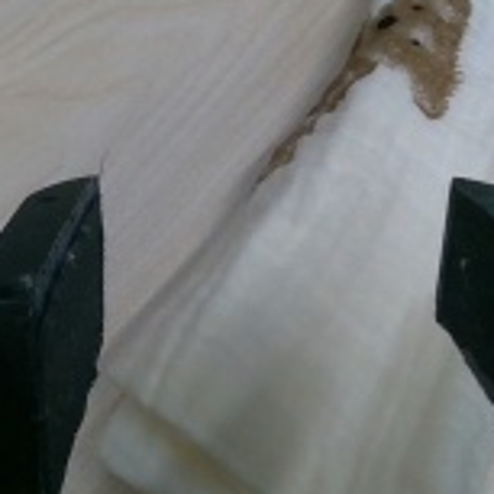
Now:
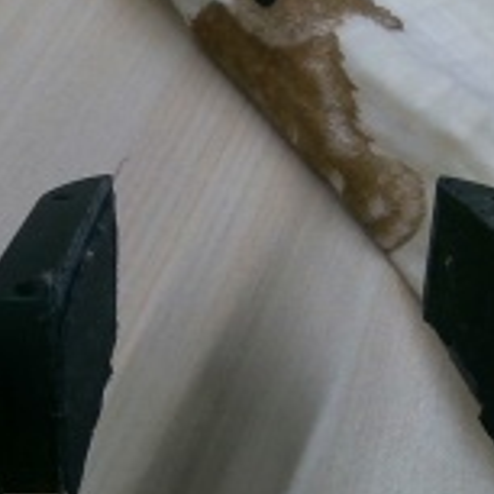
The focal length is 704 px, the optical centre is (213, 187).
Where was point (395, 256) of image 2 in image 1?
out of view
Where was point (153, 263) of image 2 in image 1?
[407, 282]
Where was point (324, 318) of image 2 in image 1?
out of view
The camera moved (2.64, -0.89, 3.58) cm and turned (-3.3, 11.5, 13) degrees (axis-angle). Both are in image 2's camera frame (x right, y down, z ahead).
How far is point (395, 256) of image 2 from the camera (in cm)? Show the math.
Match in image 1: out of view, so can't triangulate
Depth ≈ 14.3 cm
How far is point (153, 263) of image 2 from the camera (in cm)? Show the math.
Match in image 1: (407, 282)
Lens distortion: small
Corrected for the turn = (407, 282) rotated by (3.3, -11.5, -13) degrees = (273, 210)
Shift in x = 273 − 153 = 120 px
Pixels from centre = 273 − 213 = 60 px
Depth = (focal length × move right − pixels from centre × move ahead) / shift = (704 × 2.64 − 60 × 3.58) / 120 = (1858.56 − 214.8) / 120 = 1643.76 / 120 = 13.7 cm
